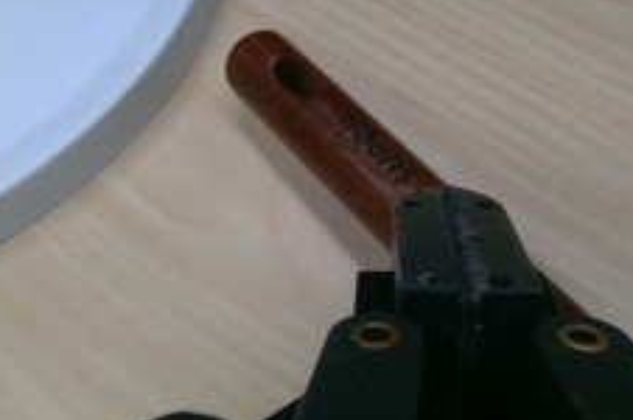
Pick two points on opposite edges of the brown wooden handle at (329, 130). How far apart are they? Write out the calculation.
Actual size ≈ 1.5 cm
Opposite edges: (302, 158), (355, 104)
Size in pixels = √((355 − 302)² + (158 − 104)²) = 76 px
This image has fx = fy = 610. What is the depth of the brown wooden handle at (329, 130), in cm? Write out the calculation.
Depth = focal length × actual size ÷ size in pixels = 610 × 1.5 ÷ 76 = 12.0 cm
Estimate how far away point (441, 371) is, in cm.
7.7
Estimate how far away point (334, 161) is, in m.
0.114
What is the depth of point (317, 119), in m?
0.119
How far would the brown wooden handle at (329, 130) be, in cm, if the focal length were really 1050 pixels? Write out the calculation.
Depth = focal length × actual size ÷ size in pixels = 1050 × 1.5 ÷ 76 = 20.7 cm
